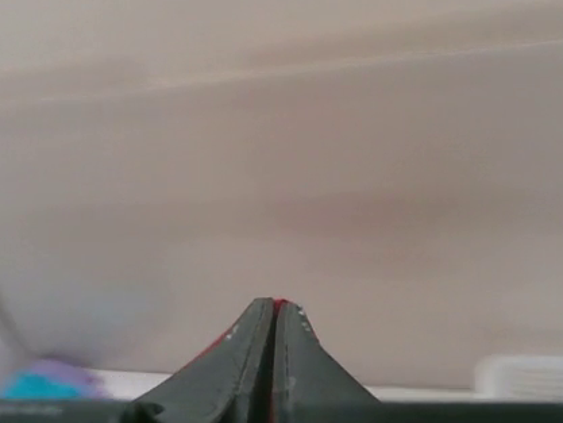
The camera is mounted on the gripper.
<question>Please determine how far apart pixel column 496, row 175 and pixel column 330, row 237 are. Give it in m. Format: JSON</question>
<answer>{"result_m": 0.240}</answer>
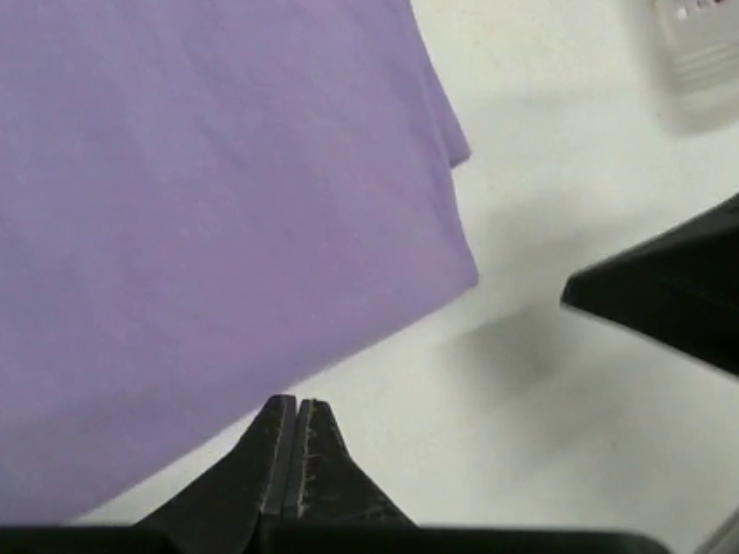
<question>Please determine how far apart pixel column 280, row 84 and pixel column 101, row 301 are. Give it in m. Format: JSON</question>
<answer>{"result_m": 0.121}</answer>
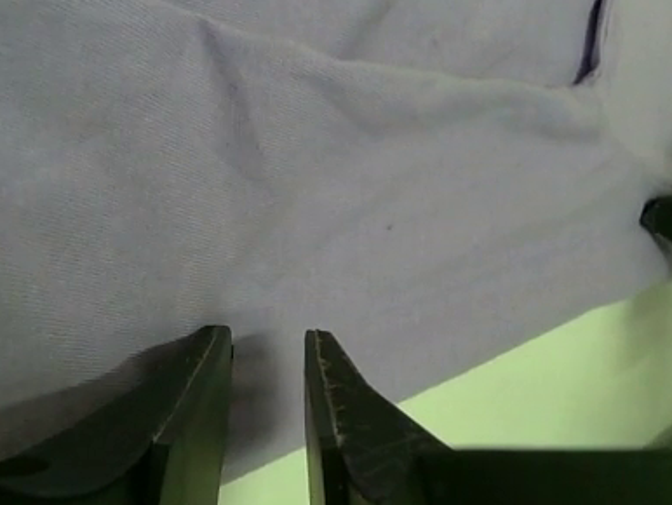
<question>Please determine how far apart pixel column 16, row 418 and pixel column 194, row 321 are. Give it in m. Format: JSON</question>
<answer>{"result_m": 0.041}</answer>
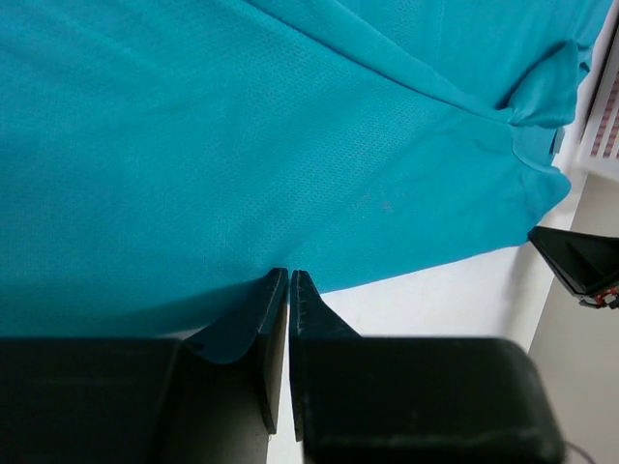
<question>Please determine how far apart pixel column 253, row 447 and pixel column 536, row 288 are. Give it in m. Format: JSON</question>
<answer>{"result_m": 0.597}</answer>
